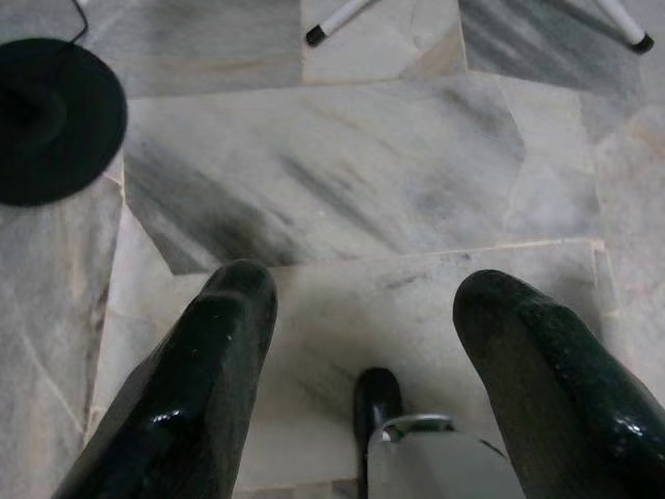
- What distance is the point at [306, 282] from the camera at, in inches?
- 26.5 inches.
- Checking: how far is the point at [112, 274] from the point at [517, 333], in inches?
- 28.2 inches.
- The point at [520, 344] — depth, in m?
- 0.073 metres.
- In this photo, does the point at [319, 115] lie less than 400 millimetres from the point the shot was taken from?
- No.
